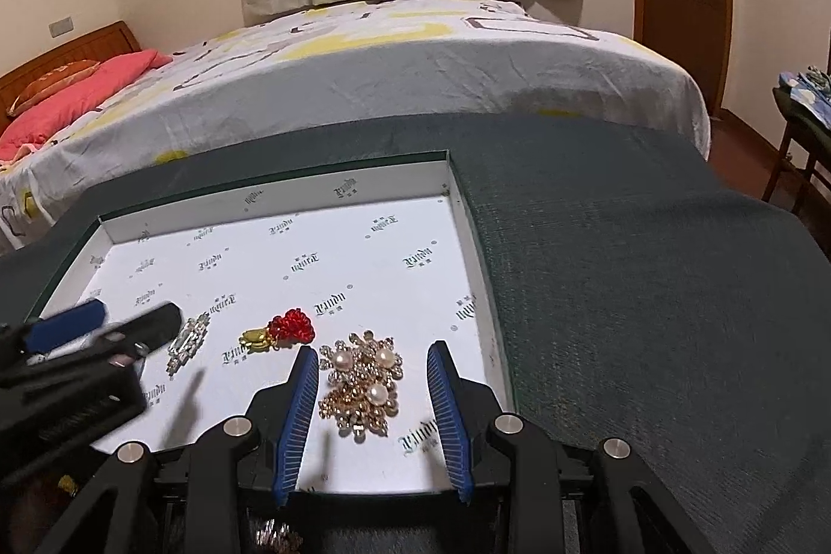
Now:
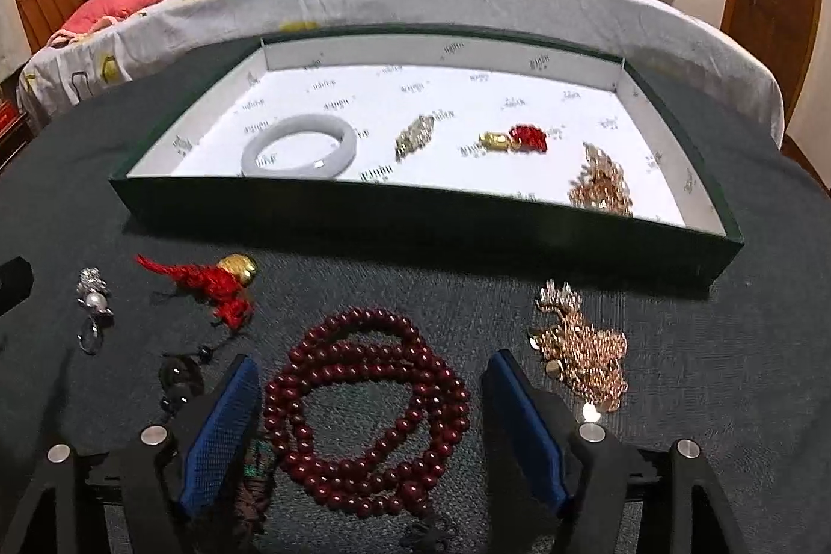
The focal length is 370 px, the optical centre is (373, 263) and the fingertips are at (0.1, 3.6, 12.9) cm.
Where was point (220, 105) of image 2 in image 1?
[70, 299]
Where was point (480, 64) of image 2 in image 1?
[285, 207]
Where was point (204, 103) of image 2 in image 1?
[56, 298]
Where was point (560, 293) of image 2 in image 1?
[275, 535]
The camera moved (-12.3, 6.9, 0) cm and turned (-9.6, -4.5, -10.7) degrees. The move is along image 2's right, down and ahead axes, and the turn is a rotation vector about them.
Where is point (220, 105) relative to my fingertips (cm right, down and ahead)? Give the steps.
In image 1: (70, 299)
Lens distortion: too large to triangulate
Depth ≈ 25.7 cm
Right of the camera ≈ -12.2 cm
Down from the camera ≈ -12.6 cm
From the fingertips = (right, down, depth) - fingertips = (-12.2, -12.6, 25.7) - (0.1, 3.6, 12.9) = (-12.3, -16.2, 12.8) cm
Between the fingers? no
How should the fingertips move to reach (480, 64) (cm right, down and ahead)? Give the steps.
In image 1: (285, 207)
Lens distortion: too large to triangulate
Depth ≈ 26.8 cm
Right of the camera ≈ 9.0 cm
Down from the camera ≈ -16.8 cm
From the fingertips = (right, down, depth) - fingertips = (9.0, -16.8, 26.8) - (0.1, 3.6, 12.9) = (8.9, -20.4, 13.9) cm
Between the fingers? no
